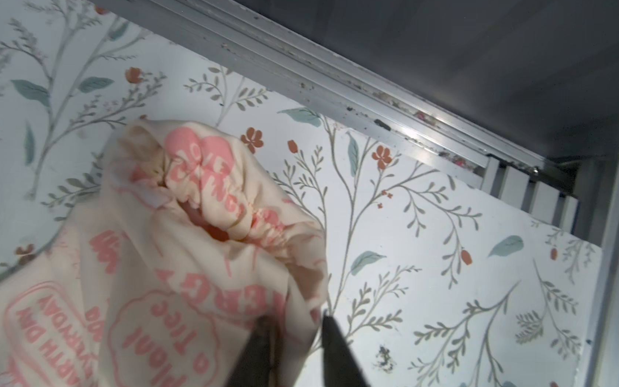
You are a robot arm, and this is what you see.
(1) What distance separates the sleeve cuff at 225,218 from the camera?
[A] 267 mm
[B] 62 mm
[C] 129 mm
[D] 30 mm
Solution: C
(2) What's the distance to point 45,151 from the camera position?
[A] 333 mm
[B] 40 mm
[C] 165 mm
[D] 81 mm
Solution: C
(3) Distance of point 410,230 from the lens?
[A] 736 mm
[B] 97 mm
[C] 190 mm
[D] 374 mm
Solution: C
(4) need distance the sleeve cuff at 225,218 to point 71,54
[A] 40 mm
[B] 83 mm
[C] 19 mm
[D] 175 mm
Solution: D
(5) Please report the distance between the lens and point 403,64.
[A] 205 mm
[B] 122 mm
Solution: A
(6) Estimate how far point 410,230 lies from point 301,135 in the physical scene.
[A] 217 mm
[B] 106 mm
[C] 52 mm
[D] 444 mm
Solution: B
